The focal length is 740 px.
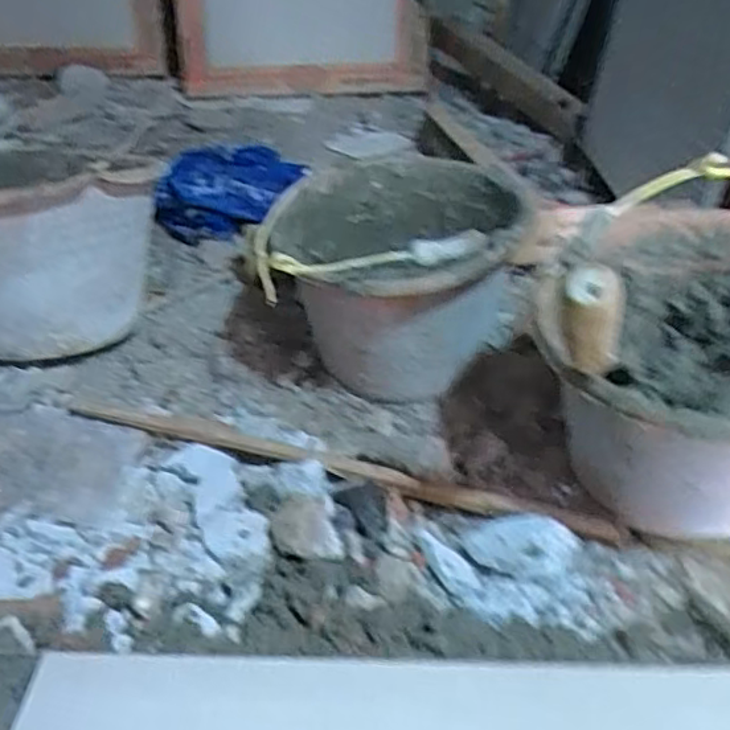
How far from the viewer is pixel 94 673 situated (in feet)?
1.549

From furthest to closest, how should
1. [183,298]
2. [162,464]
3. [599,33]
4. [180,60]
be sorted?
[180,60] → [599,33] → [183,298] → [162,464]

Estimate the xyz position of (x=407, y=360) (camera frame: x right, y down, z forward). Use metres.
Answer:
(0.043, -0.005, 0.746)

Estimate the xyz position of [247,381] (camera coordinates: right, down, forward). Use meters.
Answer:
(-0.136, 0.019, 0.855)

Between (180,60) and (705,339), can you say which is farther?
(180,60)

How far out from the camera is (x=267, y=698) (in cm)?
48.0

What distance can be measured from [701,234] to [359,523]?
406 mm

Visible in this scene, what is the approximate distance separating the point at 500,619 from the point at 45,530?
0.398 metres

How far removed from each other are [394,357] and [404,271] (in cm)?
11.8

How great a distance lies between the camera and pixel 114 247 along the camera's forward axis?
82.8cm

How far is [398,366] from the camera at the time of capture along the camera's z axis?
0.753m

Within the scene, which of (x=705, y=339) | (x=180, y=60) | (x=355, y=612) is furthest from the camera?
(x=180, y=60)

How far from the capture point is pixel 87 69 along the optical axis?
1.897 metres

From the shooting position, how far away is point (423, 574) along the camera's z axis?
61.0cm

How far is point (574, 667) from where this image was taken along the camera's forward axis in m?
0.477

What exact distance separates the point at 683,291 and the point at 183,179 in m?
0.784

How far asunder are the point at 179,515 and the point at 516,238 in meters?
0.410

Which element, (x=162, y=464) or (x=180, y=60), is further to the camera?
(x=180, y=60)

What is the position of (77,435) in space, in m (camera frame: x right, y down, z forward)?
(-0.288, 0.071, 0.737)

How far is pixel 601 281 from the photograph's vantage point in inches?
15.94

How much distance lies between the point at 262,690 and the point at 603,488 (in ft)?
1.087

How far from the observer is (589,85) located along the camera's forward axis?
1423 millimetres

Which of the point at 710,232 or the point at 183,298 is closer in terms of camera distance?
the point at 710,232
